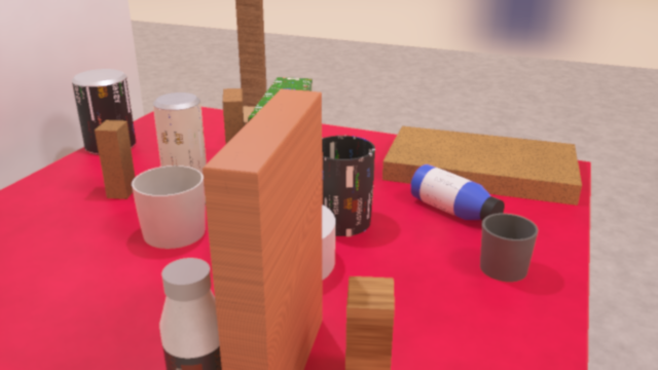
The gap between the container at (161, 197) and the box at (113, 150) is 73 millimetres.
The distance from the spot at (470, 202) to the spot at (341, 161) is 162 millimetres.
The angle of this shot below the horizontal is 26 deg.
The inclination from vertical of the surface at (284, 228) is 0 deg.
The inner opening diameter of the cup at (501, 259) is 49 millimetres.
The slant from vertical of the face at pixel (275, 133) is 90 deg.
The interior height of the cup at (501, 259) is 43 millimetres.
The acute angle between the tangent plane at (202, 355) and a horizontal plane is 89 deg.
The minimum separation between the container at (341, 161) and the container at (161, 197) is 119 millimetres.
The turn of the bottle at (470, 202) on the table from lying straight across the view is 47 deg.
